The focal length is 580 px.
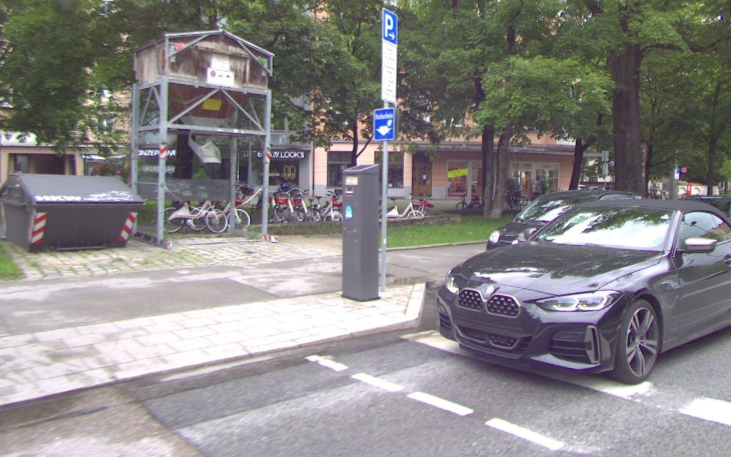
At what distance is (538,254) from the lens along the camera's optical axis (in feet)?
16.6

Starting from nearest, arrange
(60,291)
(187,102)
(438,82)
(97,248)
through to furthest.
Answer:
(60,291), (97,248), (187,102), (438,82)

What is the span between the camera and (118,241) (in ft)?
37.7

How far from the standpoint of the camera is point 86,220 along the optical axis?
35.1 ft

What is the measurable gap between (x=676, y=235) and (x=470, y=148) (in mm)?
36456

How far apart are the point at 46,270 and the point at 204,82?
5019 mm

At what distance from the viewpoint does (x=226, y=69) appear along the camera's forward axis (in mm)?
12444

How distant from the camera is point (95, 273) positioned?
8.83 meters

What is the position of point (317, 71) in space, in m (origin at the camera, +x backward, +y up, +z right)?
(-15.90, 4.17, -1.33)

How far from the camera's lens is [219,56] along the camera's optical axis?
40.5 ft

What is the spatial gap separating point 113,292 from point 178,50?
5979mm

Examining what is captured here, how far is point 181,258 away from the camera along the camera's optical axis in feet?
33.6

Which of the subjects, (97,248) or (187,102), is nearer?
(97,248)

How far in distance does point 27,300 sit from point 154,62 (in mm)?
6614

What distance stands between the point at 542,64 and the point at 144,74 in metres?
10.0

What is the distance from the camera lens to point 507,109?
53.3ft

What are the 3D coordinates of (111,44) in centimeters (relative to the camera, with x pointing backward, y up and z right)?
(-1458, 442, -632)

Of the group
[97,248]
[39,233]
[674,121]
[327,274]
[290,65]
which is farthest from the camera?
[674,121]

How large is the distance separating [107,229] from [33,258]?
1.47 metres

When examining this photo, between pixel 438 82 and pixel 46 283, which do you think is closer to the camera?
pixel 46 283

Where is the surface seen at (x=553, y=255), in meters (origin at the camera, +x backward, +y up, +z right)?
(-4.96, -0.22, 1.61)

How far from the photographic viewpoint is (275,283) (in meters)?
8.37

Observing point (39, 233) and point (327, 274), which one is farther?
point (39, 233)
